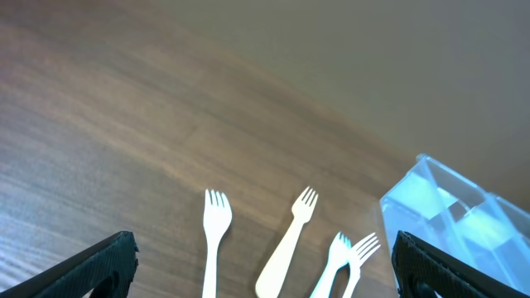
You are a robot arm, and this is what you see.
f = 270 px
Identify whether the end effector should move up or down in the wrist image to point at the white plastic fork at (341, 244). Down, as the camera sees it.
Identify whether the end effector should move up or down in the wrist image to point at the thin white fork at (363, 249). Down, as the camera sees it.
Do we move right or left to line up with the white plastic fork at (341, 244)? Looks like right.
